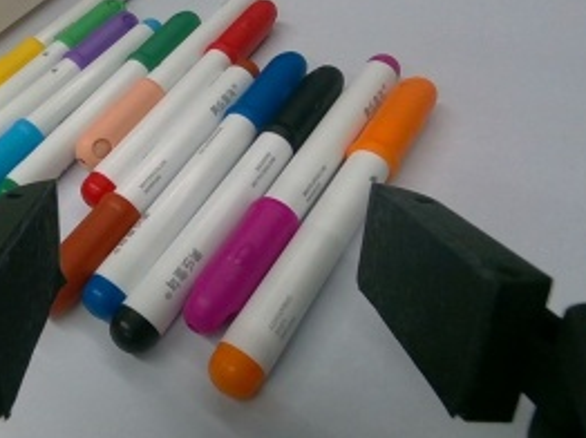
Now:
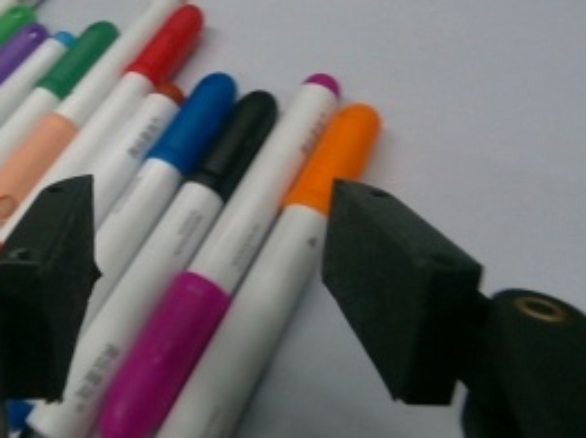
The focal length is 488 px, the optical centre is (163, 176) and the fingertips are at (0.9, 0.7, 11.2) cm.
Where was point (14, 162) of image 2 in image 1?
[109, 115]
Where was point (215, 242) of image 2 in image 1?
[288, 176]
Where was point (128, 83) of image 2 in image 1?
[210, 58]
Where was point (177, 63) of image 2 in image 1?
[253, 45]
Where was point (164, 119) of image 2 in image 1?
[242, 86]
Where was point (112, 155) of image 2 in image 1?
[196, 111]
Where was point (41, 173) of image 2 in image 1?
[133, 123]
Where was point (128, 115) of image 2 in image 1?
[210, 82]
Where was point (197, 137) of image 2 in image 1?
[272, 99]
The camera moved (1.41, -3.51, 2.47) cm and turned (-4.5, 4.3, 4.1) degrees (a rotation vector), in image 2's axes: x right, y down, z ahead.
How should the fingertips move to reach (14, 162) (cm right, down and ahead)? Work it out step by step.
Match in image 1: (109, 115)
Lens distortion: small
With the camera's turn undone = (109, 115) rotated by (4.5, -4.3, -4.1) degrees = (65, 80)
Parallax in y = 80 - 162 = -82 px
Pixels from centre = 80 - 176 = -96 px
Depth = (focal length * move down - pixels from centre * move ahead) / parallax = (488 * (-3.51) - (-96) * 2.47) / (-82) = (-1712.88 - (-237.12)) / (-82) = -1475.76 / (-82) = 18.0 cm
Right of the camera = (x - centre x) * depth / focal length = (14 - 163) * 18.0 / 488 = -5.5 cm
Down from the camera = (y - centre y) * depth / focal length = (162 - 176) * 18.0 / 488 = -0.5 cm
From the fingertips = (right, down, depth) - fingertips = (-5.5, -0.5, 18.0) - (0.9, 0.7, 11.2) = (-6.4, -1.2, 6.8) cm
If I closed now, would that point be between the fingertips? no
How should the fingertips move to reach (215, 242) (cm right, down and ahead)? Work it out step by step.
Match in image 1: (288, 176)
Lens distortion: small
With the camera's turn undone = (288, 176) rotated by (4.5, -4.3, -4.1) degrees = (248, 130)
Parallax in y = 130 - 242 = -112 px
Pixels from centre = 130 - 176 = -46 px
Depth = (focal length * move down - pixels from centre * move ahead) / parallax = (488 * (-3.51) - (-46) * 2.47) / (-112) = (-1712.88 - (-113.62)) / (-112) = -1599.26 / (-112) = 14.3 cm
Right of the camera = (x - centre x) * depth / focal length = (215 - 163) * 14.3 / 488 = 1.5 cm
Down from the camera = (y - centre y) * depth / focal length = (242 - 176) * 14.3 / 488 = 1.9 cm
From the fingertips = (right, down, depth) - fingertips = (1.5, 1.9, 14.3) - (0.9, 0.7, 11.2) = (0.6, 1.2, 3.1) cm
If I closed now, would that point be between the fingertips? no
